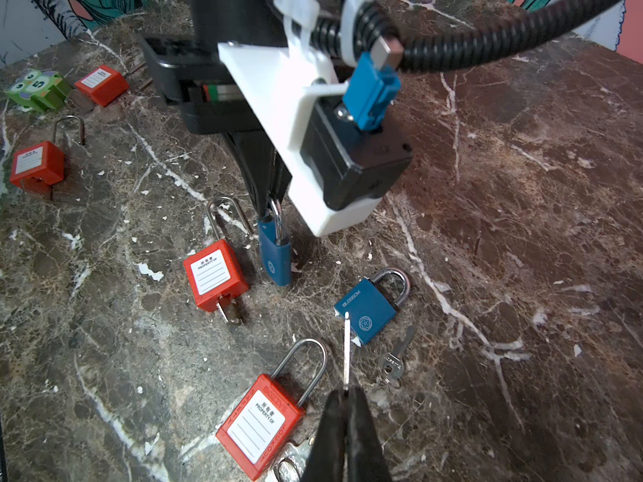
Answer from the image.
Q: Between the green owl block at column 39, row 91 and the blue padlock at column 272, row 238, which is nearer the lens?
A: blue padlock
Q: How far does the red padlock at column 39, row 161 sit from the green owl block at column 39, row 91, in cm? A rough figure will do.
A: 14
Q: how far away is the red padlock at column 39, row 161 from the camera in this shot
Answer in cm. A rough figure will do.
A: 30
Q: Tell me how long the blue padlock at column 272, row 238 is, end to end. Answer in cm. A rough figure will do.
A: 7
